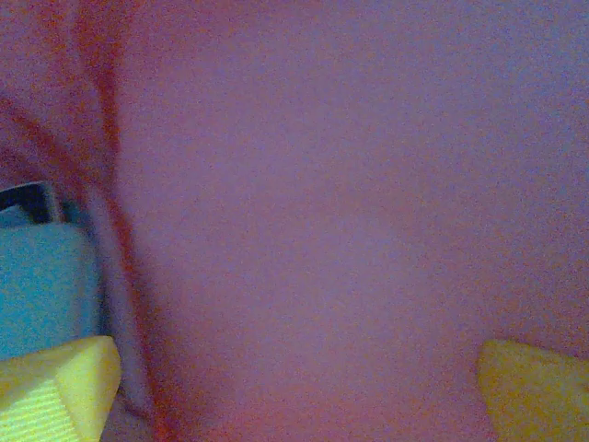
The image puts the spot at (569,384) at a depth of 6.7 centimeters.
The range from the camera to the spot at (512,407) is 8.1 centimeters.
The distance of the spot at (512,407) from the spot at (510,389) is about 0.4 centimeters.
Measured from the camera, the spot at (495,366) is 8.7 centimeters away.
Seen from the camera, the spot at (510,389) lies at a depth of 8.2 centimeters.
